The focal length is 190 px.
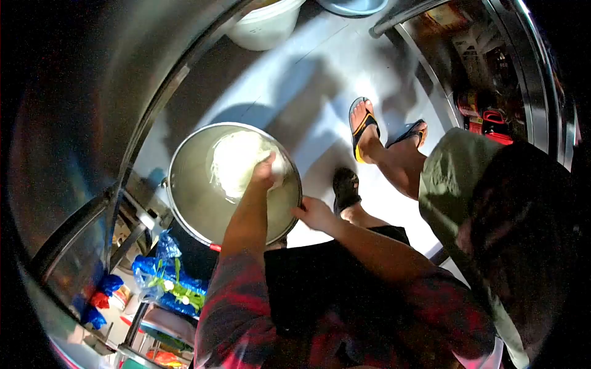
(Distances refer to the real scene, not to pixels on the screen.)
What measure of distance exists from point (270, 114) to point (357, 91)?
0.350 metres

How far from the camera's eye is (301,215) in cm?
44.3

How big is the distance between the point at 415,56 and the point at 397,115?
0.322m

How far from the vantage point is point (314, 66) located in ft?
1.934

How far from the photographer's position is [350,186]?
2.438 feet

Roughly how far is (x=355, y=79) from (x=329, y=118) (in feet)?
0.632

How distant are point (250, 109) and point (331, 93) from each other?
30.6cm

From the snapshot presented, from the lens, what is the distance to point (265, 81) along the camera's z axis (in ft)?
1.985

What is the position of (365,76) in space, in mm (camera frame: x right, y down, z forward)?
(267, -440, 618)

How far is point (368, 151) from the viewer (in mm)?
649

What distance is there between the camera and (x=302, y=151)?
73.0cm

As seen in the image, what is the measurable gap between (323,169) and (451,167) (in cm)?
54.1

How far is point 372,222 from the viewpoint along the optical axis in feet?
2.036

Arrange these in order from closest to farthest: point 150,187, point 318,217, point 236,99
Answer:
point 318,217
point 236,99
point 150,187

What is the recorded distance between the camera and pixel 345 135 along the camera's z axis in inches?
27.98

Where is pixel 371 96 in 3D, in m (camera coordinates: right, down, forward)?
(0.294, -0.364, 0.653)

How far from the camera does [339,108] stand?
0.668m

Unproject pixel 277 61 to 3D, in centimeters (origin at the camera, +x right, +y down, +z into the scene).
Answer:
(-7.6, -46.4, 58.3)

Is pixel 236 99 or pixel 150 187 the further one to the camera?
pixel 150 187

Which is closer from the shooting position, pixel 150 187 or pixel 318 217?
pixel 318 217

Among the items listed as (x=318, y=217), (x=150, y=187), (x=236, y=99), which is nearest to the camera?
(x=318, y=217)

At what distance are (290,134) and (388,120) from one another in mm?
422
